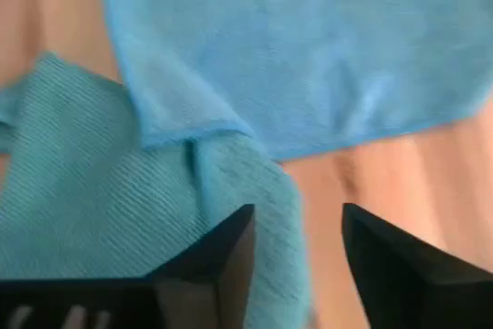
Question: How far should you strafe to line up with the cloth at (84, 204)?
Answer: It's 10.2 cm to the left.

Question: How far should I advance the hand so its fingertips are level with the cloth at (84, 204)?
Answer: Close to 3.1 cm.

